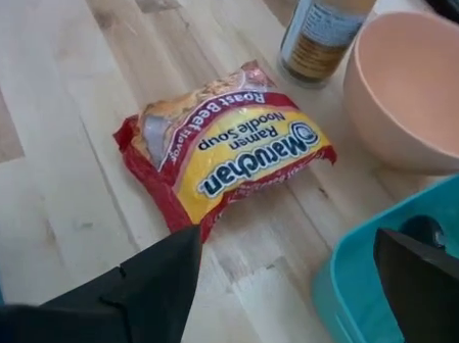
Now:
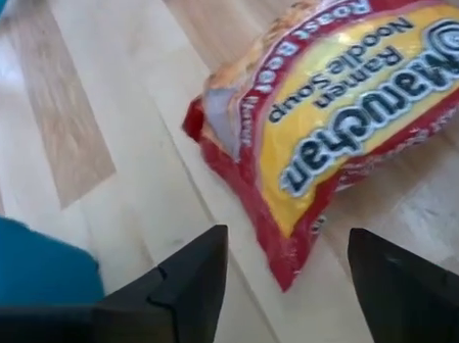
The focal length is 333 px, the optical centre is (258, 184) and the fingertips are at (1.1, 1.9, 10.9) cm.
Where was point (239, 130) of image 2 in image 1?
[171, 148]
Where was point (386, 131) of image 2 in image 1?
[266, 171]
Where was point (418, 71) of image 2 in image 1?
[284, 144]
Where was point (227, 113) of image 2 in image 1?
[163, 136]
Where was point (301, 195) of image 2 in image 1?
[214, 197]
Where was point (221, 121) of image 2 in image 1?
[156, 140]
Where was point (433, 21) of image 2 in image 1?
[295, 120]
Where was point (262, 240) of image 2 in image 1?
[171, 226]
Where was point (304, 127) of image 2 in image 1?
[221, 157]
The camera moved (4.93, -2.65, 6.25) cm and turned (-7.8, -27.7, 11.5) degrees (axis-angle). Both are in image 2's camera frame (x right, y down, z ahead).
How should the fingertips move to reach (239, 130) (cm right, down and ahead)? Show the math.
In image 1: (171, 148)
Lens distortion: small
Corrected for the turn = (171, 148) rotated by (7.8, 27.7, -11.5) degrees = (324, 103)
Disparity in x = 324 - 239 = 85 px
Pixels from centre = 324 - 258 = 66 px
Depth = (focal length * move right - pixels from centre * move ahead) / disparity = (333 * 4.93 - 66 * 6.25) / 85 = (1641.69 - 412.5) / 85 = 1229.19 / 85 = 14.5 cm
Right of the camera = (x - centre x) * depth / focal length = (239 - 258) * 14.5 / 333 = -0.8 cm
Down from the camera = (y - centre y) * depth / focal length = (130 - 184) * 14.5 / 333 = -2.4 cm
Offset = (right, down, depth) - fingertips = (-0.8, -2.4, 14.5) - (1.1, 1.9, 10.9) = (-1.9, -4.3, 3.6) cm
Would closing now pinch that exact spot? no
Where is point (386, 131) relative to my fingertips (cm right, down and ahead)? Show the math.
In image 1: (266, 171)
Lens distortion: small
Corrected for the turn = (266, 171) rotated by (7.8, 27.7, -11.5) degrees = (435, 100)
Disparity in x = 435 - 386 = 49 px
Pixels from centre = 435 - 258 = 177 px
Depth = (focal length * move right - pixels from centre * move ahead) / disparity = (333 * 4.93 - 177 * 6.25) / 49 = (1641.69 - 1106.25) / 49 = 535.44 / 49 = 10.9 cm
Right of the camera = (x - centre x) * depth / focal length = (386 - 258) * 10.9 / 333 = 4.2 cm
Down from the camera = (y - centre y) * depth / focal length = (131 - 184) * 10.9 / 333 = -1.7 cm
Offset = (right, down, depth) - fingertips = (4.2, -1.7, 10.9) - (1.1, 1.9, 10.9) = (3.1, -3.6, 0.0) cm
Would closing now pinch that exact spot? no
